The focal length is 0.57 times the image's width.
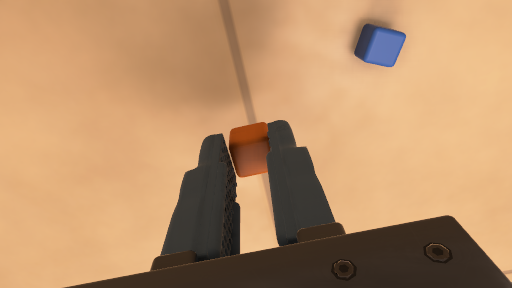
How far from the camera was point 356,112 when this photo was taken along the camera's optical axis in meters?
0.230

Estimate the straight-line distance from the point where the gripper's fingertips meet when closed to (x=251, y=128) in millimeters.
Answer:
15

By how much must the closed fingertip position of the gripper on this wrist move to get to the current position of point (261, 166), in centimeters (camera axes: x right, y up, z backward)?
(0.5, -0.8, -0.4)

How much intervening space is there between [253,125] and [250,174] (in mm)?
27

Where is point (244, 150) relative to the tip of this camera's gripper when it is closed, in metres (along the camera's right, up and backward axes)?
(-0.003, 0.000, 0.002)

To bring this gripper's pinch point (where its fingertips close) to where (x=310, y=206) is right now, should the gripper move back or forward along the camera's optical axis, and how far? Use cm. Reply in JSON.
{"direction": "back", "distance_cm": 6.5}

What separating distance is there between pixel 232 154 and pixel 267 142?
0.019 m

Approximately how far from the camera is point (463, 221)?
0.290 metres

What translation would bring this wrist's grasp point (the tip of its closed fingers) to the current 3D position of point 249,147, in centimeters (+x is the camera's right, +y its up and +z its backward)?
(-0.1, 0.2, 0.2)

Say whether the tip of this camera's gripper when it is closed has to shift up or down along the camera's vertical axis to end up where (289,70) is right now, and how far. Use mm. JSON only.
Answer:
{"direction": "up", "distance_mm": 56}

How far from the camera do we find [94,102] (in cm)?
21.6

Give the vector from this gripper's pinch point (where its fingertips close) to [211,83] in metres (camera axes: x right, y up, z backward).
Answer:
(-0.029, 0.047, -0.060)

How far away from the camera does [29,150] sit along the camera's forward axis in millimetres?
232

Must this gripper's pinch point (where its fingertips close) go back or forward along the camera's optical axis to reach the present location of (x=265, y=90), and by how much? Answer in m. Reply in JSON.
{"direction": "forward", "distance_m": 0.064}

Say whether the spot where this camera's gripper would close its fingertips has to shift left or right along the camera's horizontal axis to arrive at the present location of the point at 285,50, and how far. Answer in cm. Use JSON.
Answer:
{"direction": "right", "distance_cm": 2.3}

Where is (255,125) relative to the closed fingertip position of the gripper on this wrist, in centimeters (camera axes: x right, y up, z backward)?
(0.2, 1.4, -1.1)

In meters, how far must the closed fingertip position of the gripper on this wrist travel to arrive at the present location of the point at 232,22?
0.093

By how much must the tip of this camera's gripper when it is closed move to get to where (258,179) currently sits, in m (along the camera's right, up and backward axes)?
(0.005, -0.027, -0.102)

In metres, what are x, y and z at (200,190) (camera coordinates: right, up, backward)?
(-0.020, -0.017, -0.107)

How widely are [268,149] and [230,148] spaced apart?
0.019 metres
